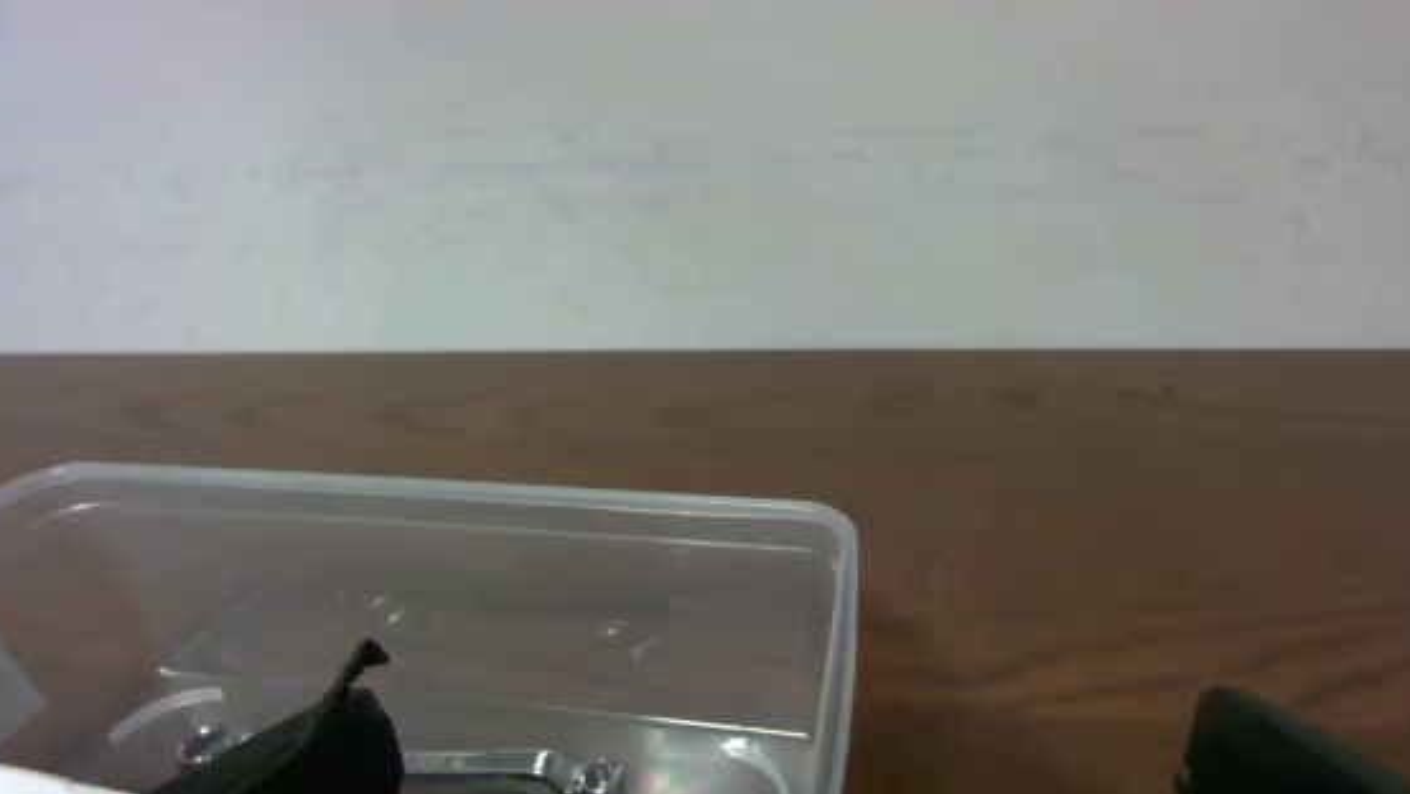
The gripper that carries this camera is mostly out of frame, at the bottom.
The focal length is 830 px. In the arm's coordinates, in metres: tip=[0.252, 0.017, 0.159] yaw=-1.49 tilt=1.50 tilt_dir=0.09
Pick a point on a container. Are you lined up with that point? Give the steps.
Container: pixel (607, 624)
Going straight down, the gripper lands: below the picture
Offset right in the picture ≈ -0.077 m
Offset up in the picture ≈ 0.170 m
Picture right, in the arm's axes = (cos(yaw), sin(yaw)) = (cos(-1.49), sin(-1.49)) = (0.081, -0.997)
Picture up, in the arm's axes = (-sin(yaw), cos(yaw)) = (0.997, 0.081)
Move = offset right × picture right + offset up × picture up = -0.077 × (0.081, -0.997) + 0.170 × (0.997, 0.081) = (0.163, 0.091) m
Target = tip + move = (0.252, 0.017) + (0.163, 0.091) = (0.415, 0.108) m
Length of the move = √(0.163² + 0.091²) = 0.187 m
Lined up (within 0.02 m)? 0.187 ≥ 0.02, so no
